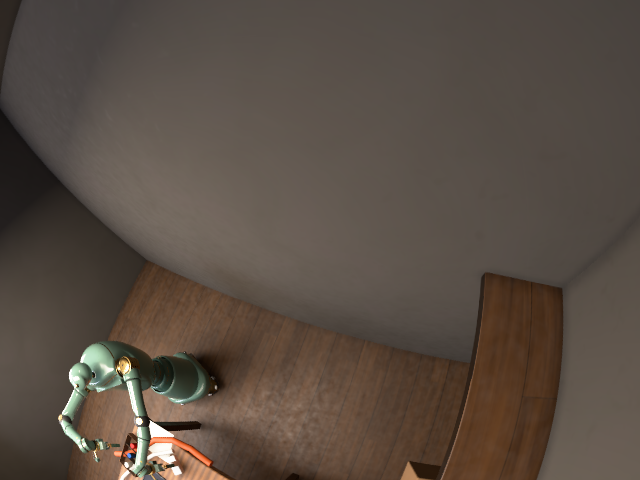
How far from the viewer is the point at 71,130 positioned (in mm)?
754

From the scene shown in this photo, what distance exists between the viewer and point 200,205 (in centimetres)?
91.9

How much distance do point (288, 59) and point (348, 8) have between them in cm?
13.2

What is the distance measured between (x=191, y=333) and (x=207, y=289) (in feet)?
1.604

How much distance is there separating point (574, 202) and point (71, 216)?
3.370m

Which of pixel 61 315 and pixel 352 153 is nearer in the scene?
pixel 352 153

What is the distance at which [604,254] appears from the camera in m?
0.374

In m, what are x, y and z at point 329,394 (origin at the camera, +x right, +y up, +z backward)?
(0.074, -1.201, -1.817)

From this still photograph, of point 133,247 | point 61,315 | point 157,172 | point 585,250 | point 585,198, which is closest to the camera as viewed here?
point 585,198

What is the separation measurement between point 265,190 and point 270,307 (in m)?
1.631

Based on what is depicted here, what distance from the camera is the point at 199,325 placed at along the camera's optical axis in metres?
2.321

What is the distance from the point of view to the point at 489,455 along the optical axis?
1.268 ft

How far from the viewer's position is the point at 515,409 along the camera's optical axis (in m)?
0.430

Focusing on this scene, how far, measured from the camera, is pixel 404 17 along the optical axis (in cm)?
24.0

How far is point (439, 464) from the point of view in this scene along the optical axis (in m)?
1.330

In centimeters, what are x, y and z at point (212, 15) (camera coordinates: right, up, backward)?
(-17.5, 36.6, -29.6)

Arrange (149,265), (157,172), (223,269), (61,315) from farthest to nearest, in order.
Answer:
(149,265)
(61,315)
(223,269)
(157,172)

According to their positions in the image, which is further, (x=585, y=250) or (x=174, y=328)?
(x=174, y=328)

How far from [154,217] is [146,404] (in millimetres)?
2082

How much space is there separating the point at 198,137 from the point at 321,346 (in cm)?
187.1

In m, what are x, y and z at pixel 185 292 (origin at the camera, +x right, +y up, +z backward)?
(-1.445, -0.564, -2.556)

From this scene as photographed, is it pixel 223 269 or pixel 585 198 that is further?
pixel 223 269

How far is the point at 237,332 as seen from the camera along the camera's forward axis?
7.306 ft
